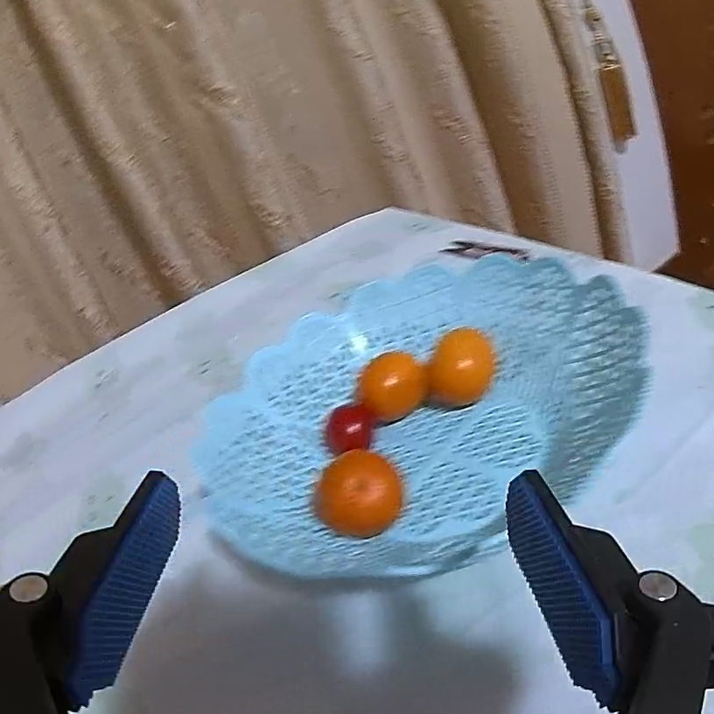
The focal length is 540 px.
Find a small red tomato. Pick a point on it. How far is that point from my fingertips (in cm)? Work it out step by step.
Where the fingertips would meet: at (341, 488), depth ≈ 12.9 cm
Small red tomato: at (349, 429), depth ≈ 27.4 cm
Ahead = object depth - fingertip depth = 27.4 - 12.9 = 14.5 cm
Right of the fingertips ≈ 0.5 cm
Down from the fingertips ≈ 0.9 cm
Distance = sqrt(ahead^2 + right^2 + down^2) = sqrt(14.5^2 + 0.5^2 + 0.9^2) = 14.5 cm
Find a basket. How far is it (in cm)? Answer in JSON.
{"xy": [572, 328], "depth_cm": 25.8}
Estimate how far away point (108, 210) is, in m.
0.757
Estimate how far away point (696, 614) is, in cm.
6.0
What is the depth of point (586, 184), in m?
0.923
